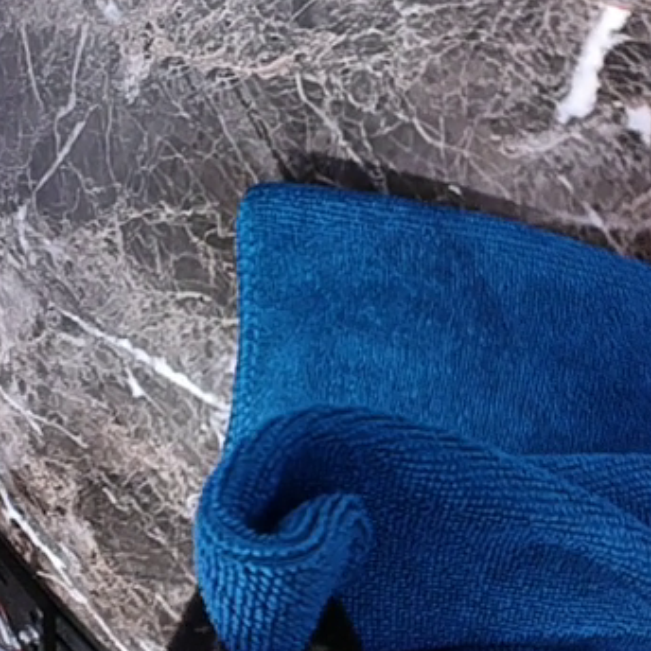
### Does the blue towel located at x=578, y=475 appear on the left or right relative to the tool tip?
Right.

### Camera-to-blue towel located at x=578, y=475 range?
Approximately 9.4 centimeters.

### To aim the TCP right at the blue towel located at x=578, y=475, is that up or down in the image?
Up.

